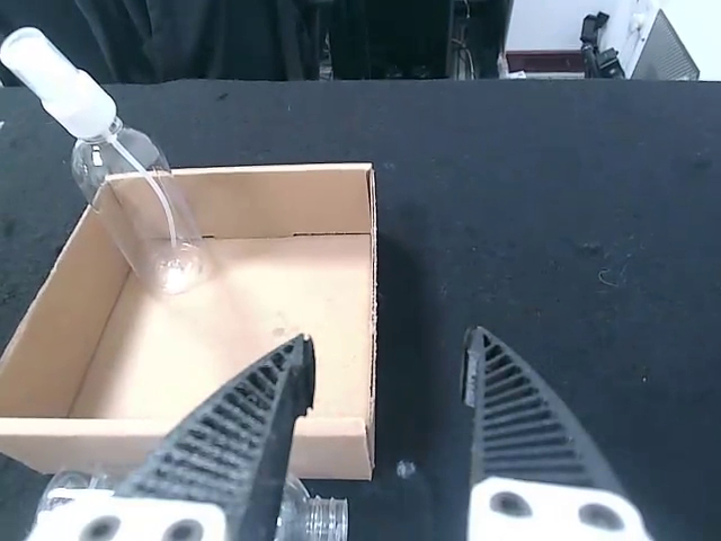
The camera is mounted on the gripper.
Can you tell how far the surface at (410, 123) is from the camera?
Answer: 35.7 centimeters
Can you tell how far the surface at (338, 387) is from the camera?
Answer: 23.8 centimeters
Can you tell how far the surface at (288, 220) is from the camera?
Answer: 28.9 centimeters
